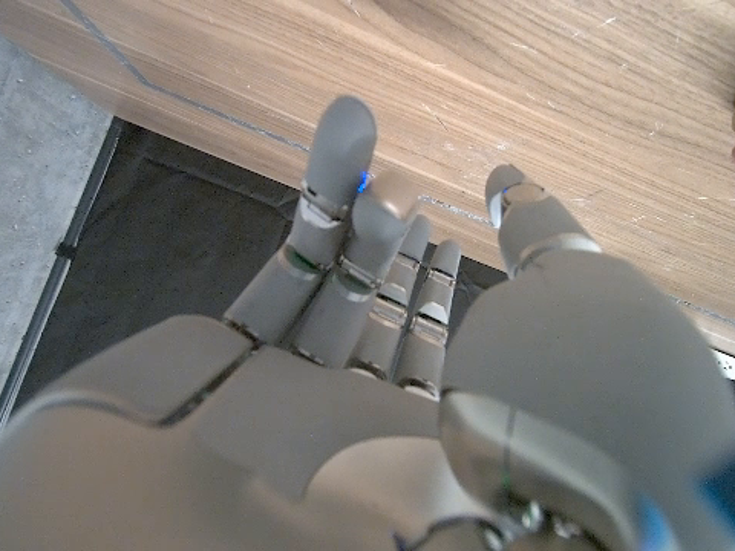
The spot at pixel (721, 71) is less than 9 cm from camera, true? no
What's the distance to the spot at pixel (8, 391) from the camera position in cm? approximately 71.0 cm
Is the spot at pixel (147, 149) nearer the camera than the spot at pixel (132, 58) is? no
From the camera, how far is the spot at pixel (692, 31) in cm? approximately 15.0 cm
